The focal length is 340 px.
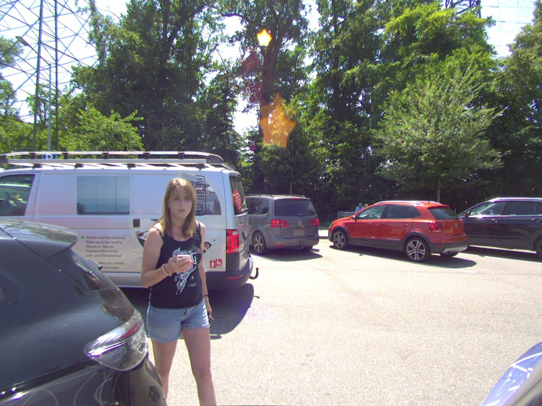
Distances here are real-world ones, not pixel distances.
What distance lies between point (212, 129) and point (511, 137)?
19.6 metres

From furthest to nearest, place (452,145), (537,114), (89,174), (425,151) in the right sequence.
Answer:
1. (537,114)
2. (425,151)
3. (452,145)
4. (89,174)

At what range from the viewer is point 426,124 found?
56.4ft

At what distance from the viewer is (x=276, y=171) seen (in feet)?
62.7

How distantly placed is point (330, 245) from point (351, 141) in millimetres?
15880

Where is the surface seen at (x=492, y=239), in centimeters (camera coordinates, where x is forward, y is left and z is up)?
(980, -620, -99)

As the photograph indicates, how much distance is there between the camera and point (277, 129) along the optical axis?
18823 millimetres

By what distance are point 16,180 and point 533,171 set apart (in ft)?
87.6

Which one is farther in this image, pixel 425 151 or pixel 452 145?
pixel 425 151

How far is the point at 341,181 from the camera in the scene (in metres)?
26.7

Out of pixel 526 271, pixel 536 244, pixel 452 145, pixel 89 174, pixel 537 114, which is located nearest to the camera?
pixel 89 174

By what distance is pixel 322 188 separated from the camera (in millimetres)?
25264

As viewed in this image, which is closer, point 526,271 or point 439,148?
point 526,271

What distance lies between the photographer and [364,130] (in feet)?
81.7

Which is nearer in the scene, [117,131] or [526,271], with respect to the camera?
[526,271]

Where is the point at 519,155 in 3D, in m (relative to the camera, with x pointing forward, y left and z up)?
(21.45, -15.22, 2.82)

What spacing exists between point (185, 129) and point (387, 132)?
18047 mm

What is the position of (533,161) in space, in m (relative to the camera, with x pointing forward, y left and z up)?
(21.48, -16.06, 2.43)

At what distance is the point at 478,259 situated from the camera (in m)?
8.71

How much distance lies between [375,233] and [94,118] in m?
16.5

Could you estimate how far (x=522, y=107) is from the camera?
21216mm

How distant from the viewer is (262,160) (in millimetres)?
19034

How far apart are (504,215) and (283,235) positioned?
613 cm
